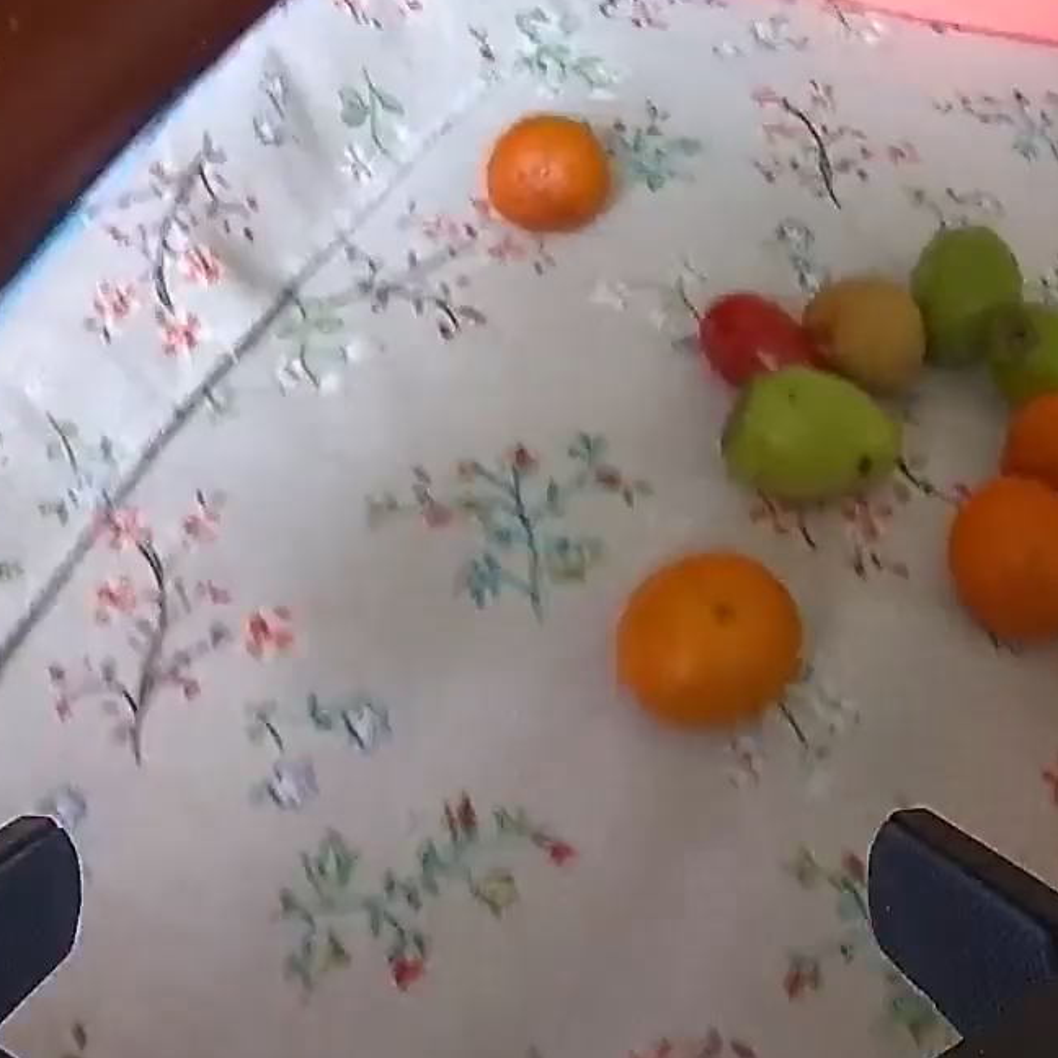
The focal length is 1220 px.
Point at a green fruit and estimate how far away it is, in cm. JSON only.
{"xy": [805, 440], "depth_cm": 23.8}
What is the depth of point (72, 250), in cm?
27.4
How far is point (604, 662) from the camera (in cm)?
23.6
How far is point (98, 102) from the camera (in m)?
0.292
